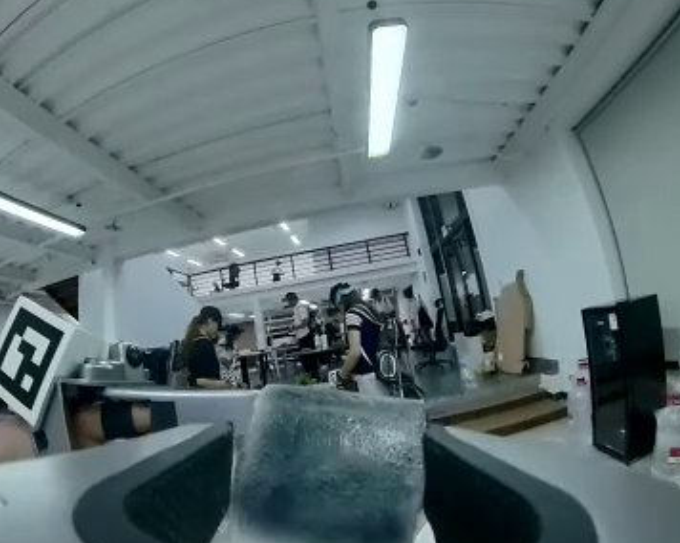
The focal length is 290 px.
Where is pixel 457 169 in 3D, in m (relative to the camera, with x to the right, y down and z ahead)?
(1.490, -1.301, 3.454)

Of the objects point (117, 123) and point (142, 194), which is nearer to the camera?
point (117, 123)

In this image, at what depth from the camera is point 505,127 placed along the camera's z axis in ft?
8.947

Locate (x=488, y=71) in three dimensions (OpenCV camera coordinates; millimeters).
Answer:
(1199, -1614, 1956)

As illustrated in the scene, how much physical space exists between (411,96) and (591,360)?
246.9 centimetres

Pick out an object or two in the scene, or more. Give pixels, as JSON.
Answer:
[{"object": "small cloudy block", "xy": [323, 463]}]

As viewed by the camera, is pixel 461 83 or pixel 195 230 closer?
pixel 461 83

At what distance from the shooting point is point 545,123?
7.691ft

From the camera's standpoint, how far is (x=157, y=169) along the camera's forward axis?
243.6cm

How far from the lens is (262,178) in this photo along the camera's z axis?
3.072 metres

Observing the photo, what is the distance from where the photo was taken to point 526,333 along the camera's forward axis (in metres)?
3.364

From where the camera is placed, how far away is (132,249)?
356.0cm

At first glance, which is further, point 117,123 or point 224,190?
point 224,190

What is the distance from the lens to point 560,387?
2.701m

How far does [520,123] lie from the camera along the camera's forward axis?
266.3cm

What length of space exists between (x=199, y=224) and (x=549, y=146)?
4.169 m

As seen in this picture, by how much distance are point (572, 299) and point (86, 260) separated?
249.09 inches

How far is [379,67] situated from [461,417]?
10.210 ft
